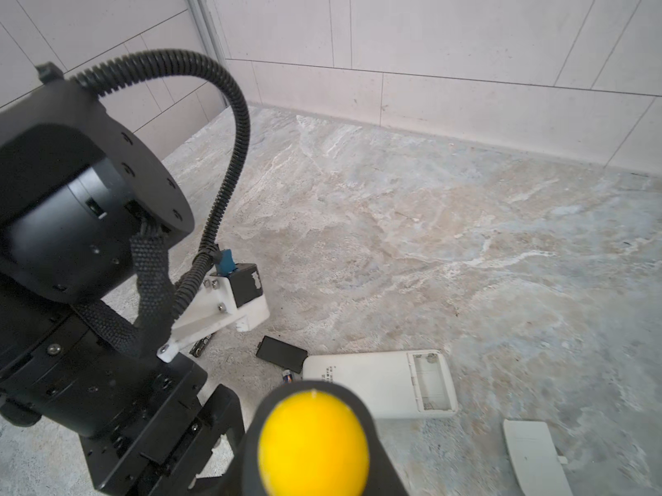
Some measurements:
The 3D distance between point (445, 253) and point (318, 385) comes to thirty-two centimetres.
The 3D distance between the white cover at (535, 455) and point (118, 216) comes to thirty-two centimetres.
The 3D distance between the white remote at (380, 387) and point (380, 64) comes to forty-eight centimetres.
The 3D distance between point (536, 213) and point (229, 127) comes to fifty-seven centimetres.
The white cover at (535, 455) appears at a camera distance of twenty-three centimetres.
Of point (380, 64) and the white remote at (380, 387), the one with the larger depth is point (380, 64).
From the viewpoint of this photo, point (536, 213) is thirty-eight centimetres away.
Of point (118, 216) and point (318, 385), the more distant from the viewpoint is point (118, 216).
